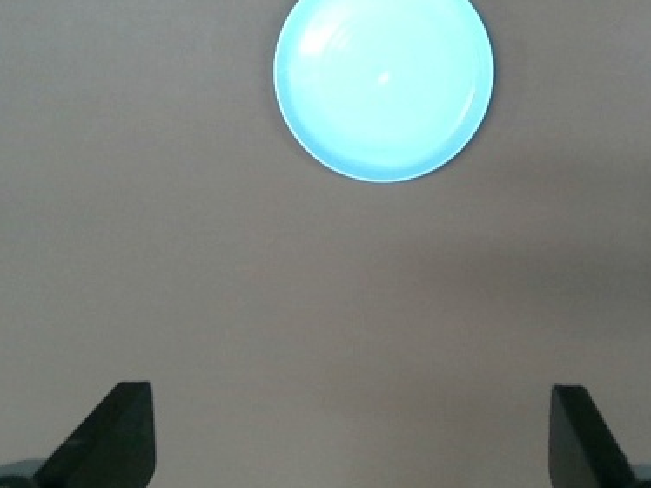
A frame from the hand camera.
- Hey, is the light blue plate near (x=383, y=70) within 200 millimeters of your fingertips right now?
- No.
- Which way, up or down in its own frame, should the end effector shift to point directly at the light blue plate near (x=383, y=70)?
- Up.
